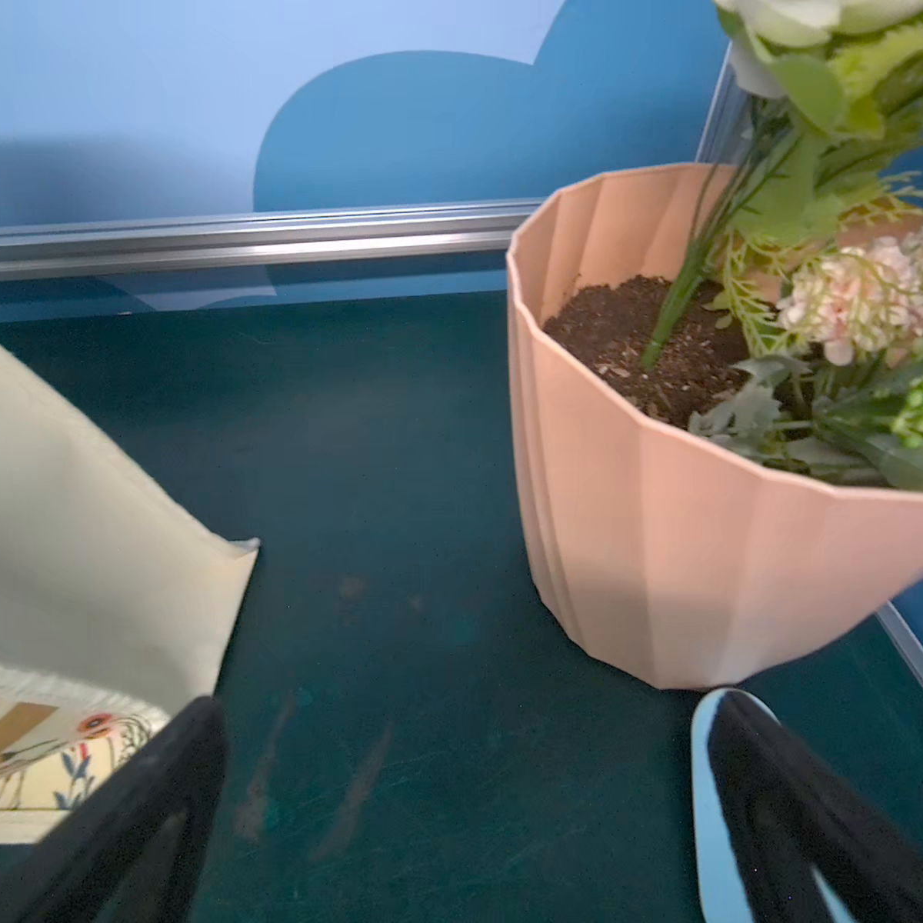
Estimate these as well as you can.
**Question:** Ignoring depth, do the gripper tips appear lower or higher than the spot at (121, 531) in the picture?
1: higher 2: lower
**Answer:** 2: lower

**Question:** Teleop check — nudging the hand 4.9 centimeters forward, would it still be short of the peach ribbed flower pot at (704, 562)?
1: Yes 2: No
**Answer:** 1: Yes

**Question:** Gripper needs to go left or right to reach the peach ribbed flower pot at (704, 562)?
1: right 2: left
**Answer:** 1: right

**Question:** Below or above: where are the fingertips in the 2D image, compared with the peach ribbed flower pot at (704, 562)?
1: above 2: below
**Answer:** 2: below

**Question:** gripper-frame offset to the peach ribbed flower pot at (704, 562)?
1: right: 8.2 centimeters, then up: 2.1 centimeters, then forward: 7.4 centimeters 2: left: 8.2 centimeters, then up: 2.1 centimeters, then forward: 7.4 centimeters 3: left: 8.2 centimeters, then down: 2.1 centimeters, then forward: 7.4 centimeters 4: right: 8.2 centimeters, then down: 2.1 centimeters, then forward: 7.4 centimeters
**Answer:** 4: right: 8.2 centimeters, then down: 2.1 centimeters, then forward: 7.4 centimeters

